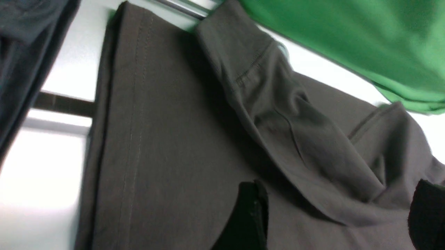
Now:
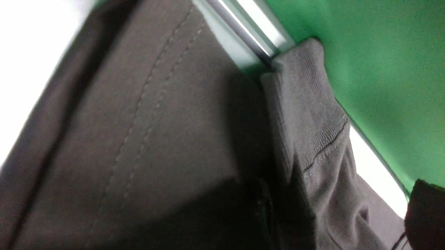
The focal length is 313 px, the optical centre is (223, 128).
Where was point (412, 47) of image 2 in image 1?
out of view
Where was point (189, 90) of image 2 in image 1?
[159, 44]
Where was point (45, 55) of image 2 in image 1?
[96, 44]
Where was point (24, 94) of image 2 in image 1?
[94, 59]
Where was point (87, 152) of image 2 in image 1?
[122, 78]
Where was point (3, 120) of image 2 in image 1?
[91, 69]
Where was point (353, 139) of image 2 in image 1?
[289, 48]
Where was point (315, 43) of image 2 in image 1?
[231, 0]
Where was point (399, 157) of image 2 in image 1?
[342, 52]
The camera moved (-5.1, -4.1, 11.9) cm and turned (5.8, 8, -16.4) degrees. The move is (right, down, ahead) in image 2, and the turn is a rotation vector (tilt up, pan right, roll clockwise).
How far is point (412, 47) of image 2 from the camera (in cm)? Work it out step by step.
In image 1: out of view, so can't triangulate
Estimated depth ≈ 15.8 cm
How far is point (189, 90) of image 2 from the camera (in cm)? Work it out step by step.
In image 1: (159, 44)
Lens distortion: small
Without the rotation = (159, 44) rotated by (-5.8, -8, 16.4) degrees = (137, 54)
Shift in x = 137 - 189 = -52 px
Pixels from centre = 137 - 223 = -86 px
Depth = (focal length · move right - pixels from centre · move ahead) / shift = (313 · (-5.1) - (-86) · 11.9) / (-52) = (-1596.3 - (-1023.4)) / (-52) = -572.9 / (-52) = 11.0 cm
